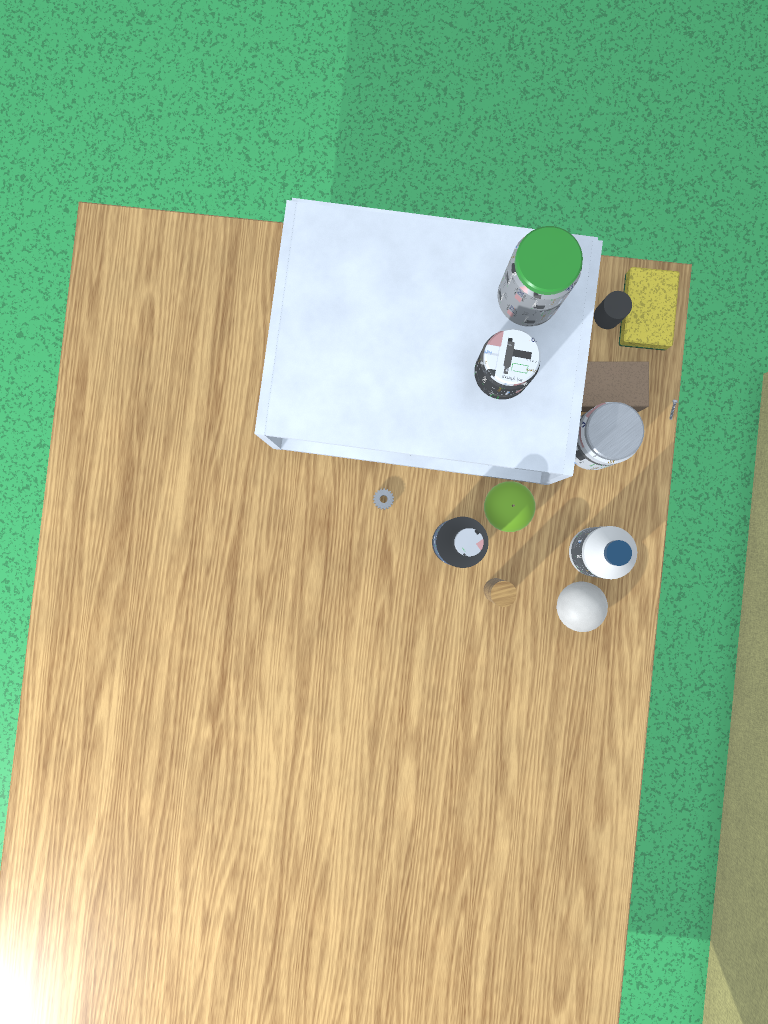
Operator: Camera-to-spot at x=605, y=293 range?
Robot: 124.4 centimetres
Operator: The cylinder located at x=613, y=309 from the sponge located at x=650, y=308, distance?
Robot: 6.1 centimetres
Operator: Could you figure out which of the cylinder located at x=613, y=309 and the jar located at x=540, y=275 is farther away?
Robot: The cylinder
Operator: Quick one: depth of the sponge located at x=650, y=308?
Robot: 121.2 centimetres
Operator: Report the depth value at the spot at x=532, y=817.
Robot: 122.2 centimetres
Operator: How far off is the jar located at x=540, y=275 from the spot at x=280, y=511?
Robot: 48.5 centimetres
Operator: Work out how far the spot at x=280, y=511 is from the camera's viewpoint.
Robot: 123.7 centimetres
